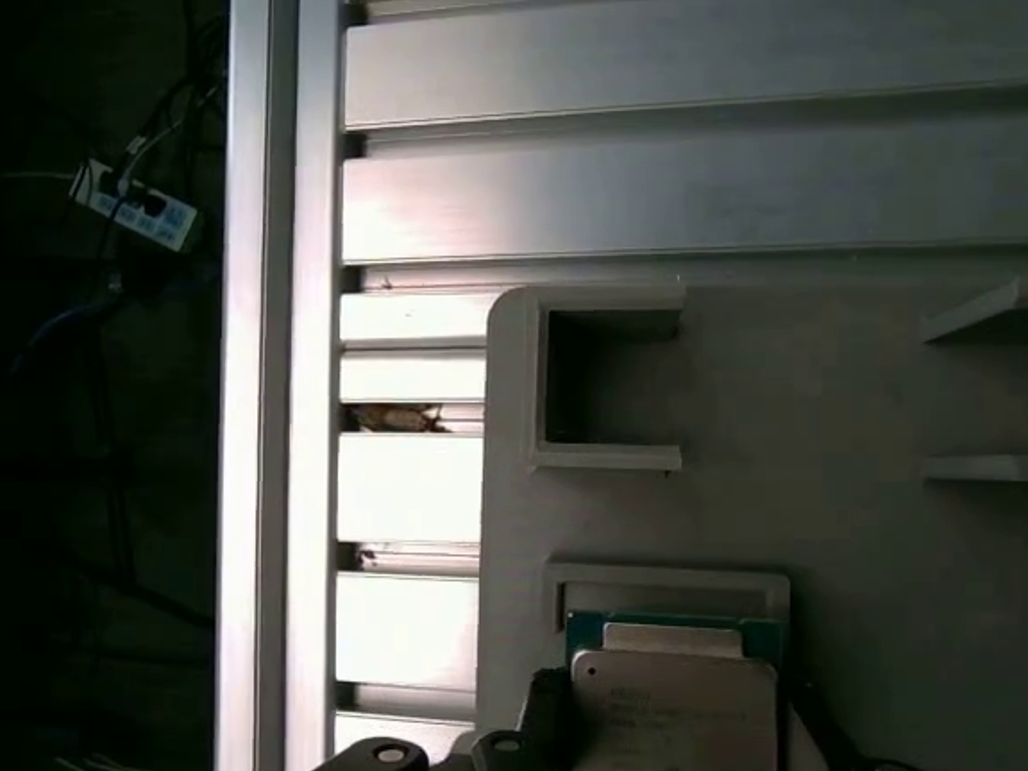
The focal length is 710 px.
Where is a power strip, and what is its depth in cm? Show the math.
Pixel: (154, 217)
Endpoints: (125, 226), (144, 186)
Size in pixels = sqrt((144 - 125)^2 + (226 - 186)^2) = 44 px
Actual size: about 7.0 cm
Distance from the camera = focal length * actual size / size in pixels = 710 * 7.0 / 44 = 113.0 cm
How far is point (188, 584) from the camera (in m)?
1.089
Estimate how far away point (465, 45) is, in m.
0.198
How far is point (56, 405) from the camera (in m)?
1.172
